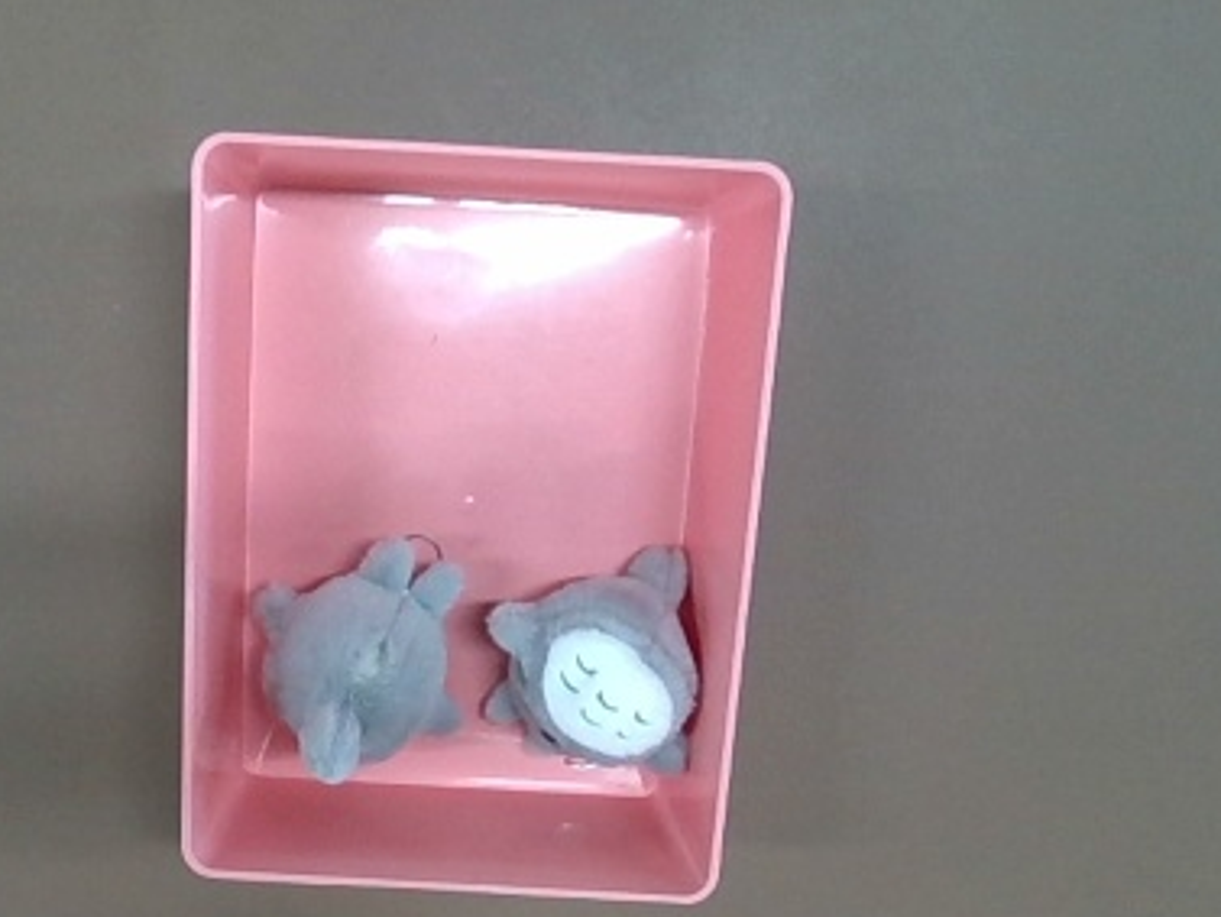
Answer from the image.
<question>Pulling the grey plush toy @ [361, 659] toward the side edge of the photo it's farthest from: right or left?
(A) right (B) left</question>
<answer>A</answer>
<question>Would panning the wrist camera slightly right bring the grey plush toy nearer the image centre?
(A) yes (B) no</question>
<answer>B</answer>
